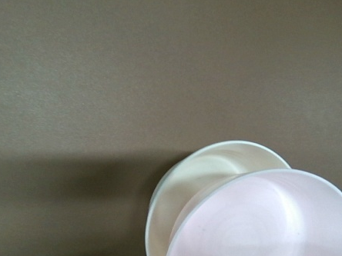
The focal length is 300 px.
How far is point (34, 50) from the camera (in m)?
0.193
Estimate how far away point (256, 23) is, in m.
0.244
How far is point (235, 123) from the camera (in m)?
0.246
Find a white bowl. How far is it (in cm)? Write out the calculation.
Location: (200, 176)
Opposite edges: (146, 229), (261, 145)
Apparent size = √((261 - 146)² + (229 - 145)²) = 142 px
Actual size ≈ 11.3 cm
Distance from the camera = focal length · actual size / apparent size = 300 · 11.3 / 142 = 23.9 cm
